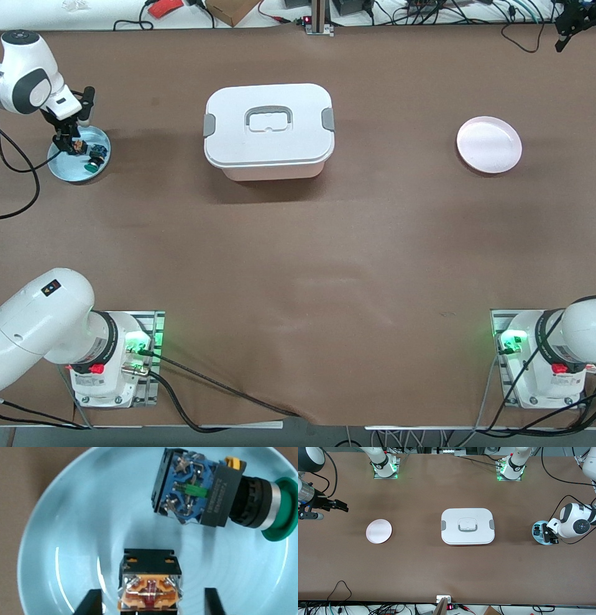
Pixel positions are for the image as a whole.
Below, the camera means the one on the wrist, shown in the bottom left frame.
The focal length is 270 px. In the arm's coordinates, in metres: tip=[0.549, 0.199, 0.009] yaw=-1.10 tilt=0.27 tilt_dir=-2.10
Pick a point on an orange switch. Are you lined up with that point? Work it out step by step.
Orange switch: pixel (149, 596)
Where the gripper would land: (153, 601)
Offset right in the picture ≈ -0.004 m
Offset up in the picture ≈ 0.011 m
Picture right, in the arm's axes = (cos(yaw), sin(yaw)) = (cos(-1.10), sin(-1.10)) = (0.454, -0.891)
Picture up, in the arm's axes = (-sin(yaw), cos(yaw)) = (0.891, 0.454)
Move = offset right × picture right + offset up × picture up = -0.004 × (0.454, -0.891) + 0.011 × (0.891, 0.454) = (0.008, 0.009) m
Target = tip + move = (0.549, 0.199) + (0.008, 0.009) = (0.557, 0.208) m
Distance to move = √(0.008² + 0.009²) = 0.012 m
Lined up (within 0.02 m)? 0.012 < 0.02, so yes
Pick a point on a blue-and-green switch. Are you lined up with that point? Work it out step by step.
Blue-and-green switch: pixel (213, 493)
Where the gripper would land: (153, 601)
Offset right in the picture ≈ 0.031 m
Offset up in the picture ≈ 0.070 m
Picture right, in the arm's axes = (cos(yaw), sin(yaw)) = (cos(-1.10), sin(-1.10)) = (0.454, -0.891)
Picture up, in the arm's axes = (-sin(yaw), cos(yaw)) = (0.891, 0.454)
Move = offset right × picture right + offset up × picture up = 0.031 × (0.454, -0.891) + 0.070 × (0.891, 0.454) = (0.076, 0.004) m
Target = tip + move = (0.549, 0.199) + (0.076, 0.004) = (0.625, 0.203) m
Distance to move = √(0.076² + 0.004²) = 0.076 m
Lined up (within 0.02 m)? 0.076 ≥ 0.02, so no
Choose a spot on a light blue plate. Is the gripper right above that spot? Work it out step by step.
Light blue plate: pixel (79, 525)
Where the gripper would land: (153, 601)
Offset right in the picture ≈ -0.041 m
Offset up in the picture ≈ 0.047 m
Picture right, in the arm's axes = (cos(yaw), sin(yaw)) = (cos(-1.10), sin(-1.10)) = (0.454, -0.891)
Picture up, in the arm's axes = (-sin(yaw), cos(yaw)) = (0.891, 0.454)
Move = offset right × picture right + offset up × picture up = -0.041 × (0.454, -0.891) + 0.047 × (0.891, 0.454) = (0.023, 0.058) m
Target = tip + move = (0.549, 0.199) + (0.023, 0.058) = (0.572, 0.257) m
Distance to move = √(0.023² + 0.058²) = 0.062 m
Lined up (within 0.02 m)? 0.062 ≥ 0.02, so no
